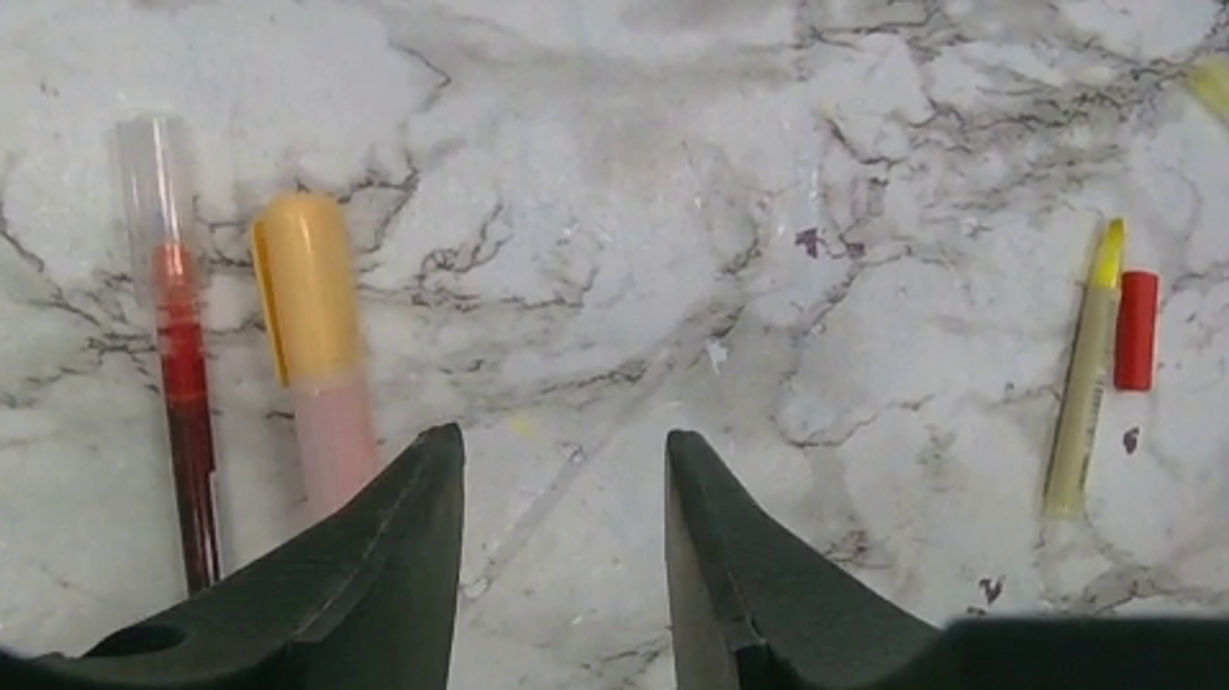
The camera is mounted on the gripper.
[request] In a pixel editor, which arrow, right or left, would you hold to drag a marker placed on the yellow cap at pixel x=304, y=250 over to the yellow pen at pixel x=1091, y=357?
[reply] Right.
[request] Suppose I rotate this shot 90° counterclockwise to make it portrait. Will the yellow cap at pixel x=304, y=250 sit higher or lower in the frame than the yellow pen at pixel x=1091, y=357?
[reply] Lower.
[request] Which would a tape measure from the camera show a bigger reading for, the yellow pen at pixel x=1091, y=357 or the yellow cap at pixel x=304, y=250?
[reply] The yellow pen.
